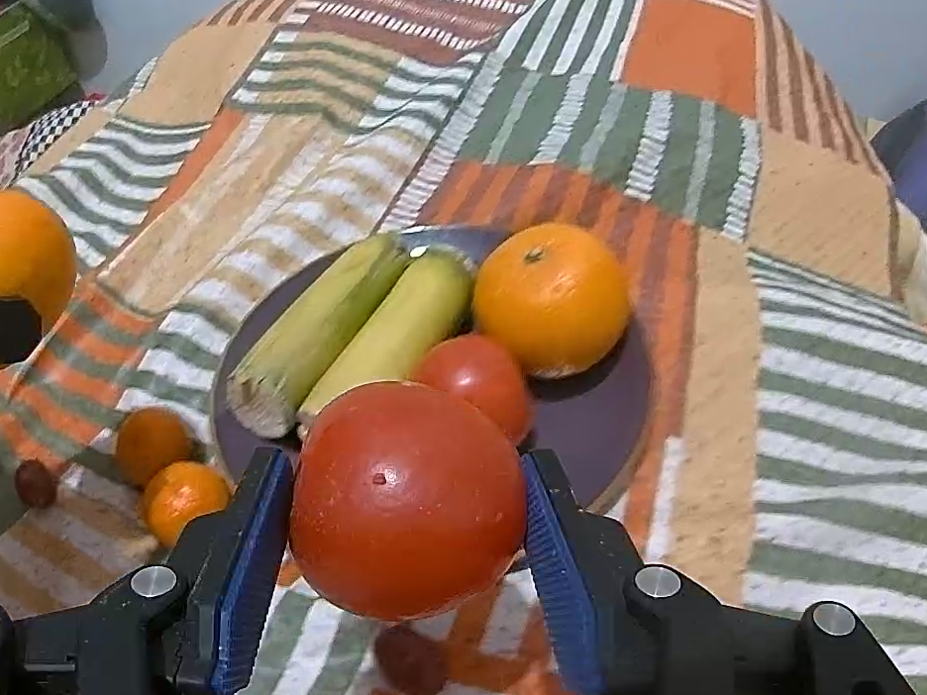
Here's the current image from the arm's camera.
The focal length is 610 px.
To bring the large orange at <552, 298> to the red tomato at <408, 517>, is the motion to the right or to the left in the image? left
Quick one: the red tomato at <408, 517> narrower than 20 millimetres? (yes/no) no
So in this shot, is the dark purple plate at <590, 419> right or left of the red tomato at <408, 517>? right
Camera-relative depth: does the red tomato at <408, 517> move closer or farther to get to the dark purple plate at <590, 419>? farther
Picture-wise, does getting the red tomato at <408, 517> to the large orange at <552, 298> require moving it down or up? up
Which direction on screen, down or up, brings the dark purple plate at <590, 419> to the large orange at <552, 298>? up
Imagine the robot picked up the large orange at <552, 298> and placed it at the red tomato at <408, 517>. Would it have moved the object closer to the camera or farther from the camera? closer
